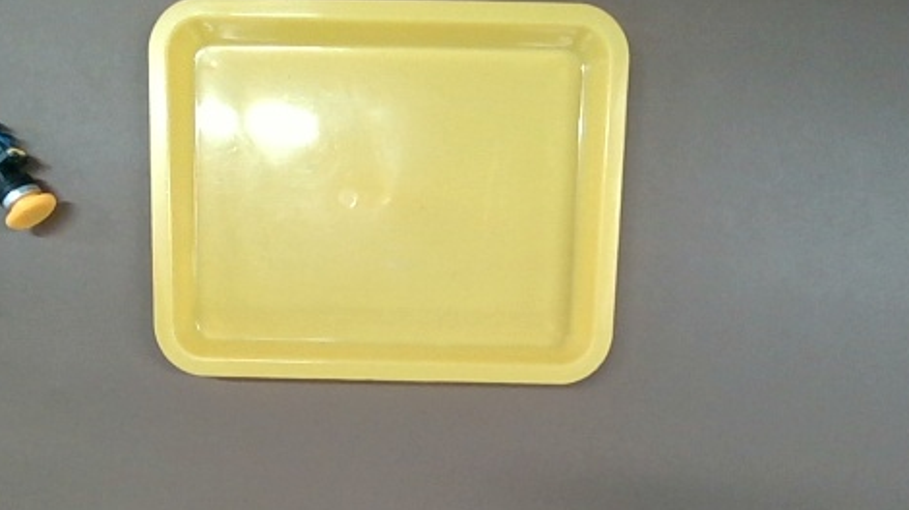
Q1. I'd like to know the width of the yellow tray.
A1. 0.339 m

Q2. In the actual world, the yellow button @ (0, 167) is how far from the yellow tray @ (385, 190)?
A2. 0.279 m

